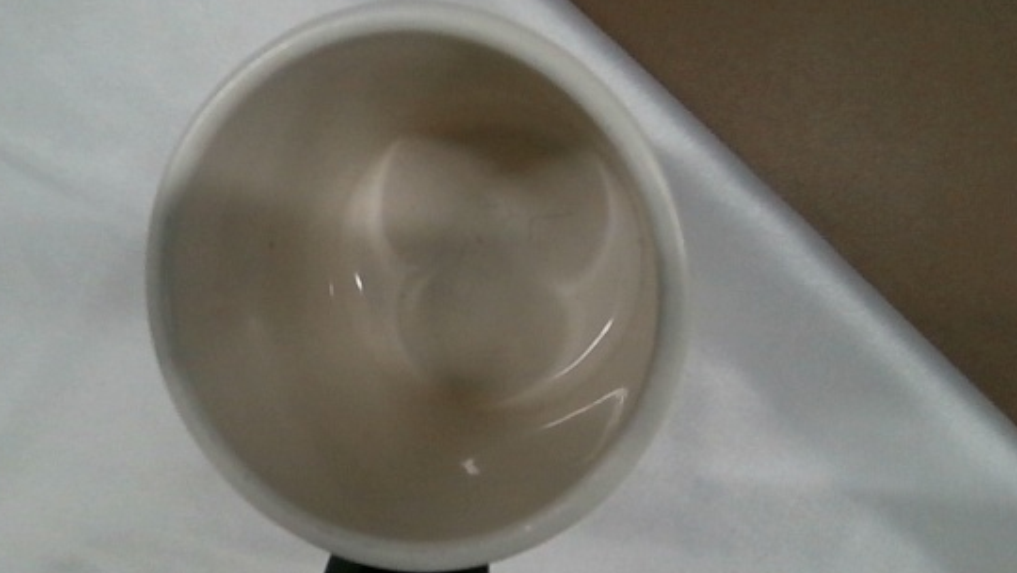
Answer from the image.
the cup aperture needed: 0.094 m
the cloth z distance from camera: 0.273 m
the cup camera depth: 0.196 m
